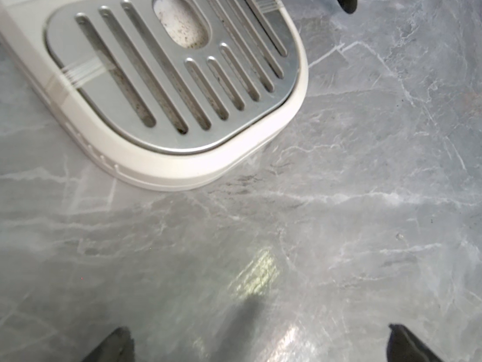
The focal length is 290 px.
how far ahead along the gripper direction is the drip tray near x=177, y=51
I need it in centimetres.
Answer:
6.9 centimetres.
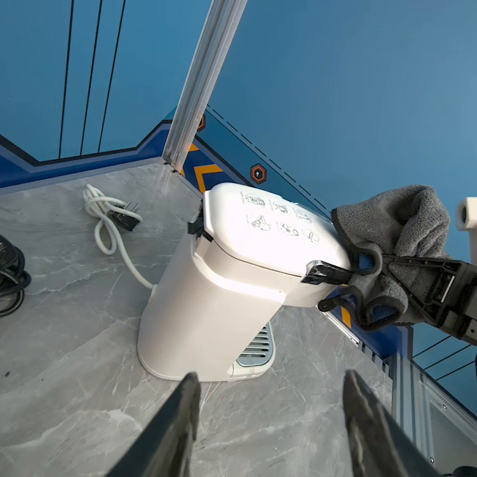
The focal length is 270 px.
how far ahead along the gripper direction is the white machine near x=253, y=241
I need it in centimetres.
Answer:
15.0 centimetres.
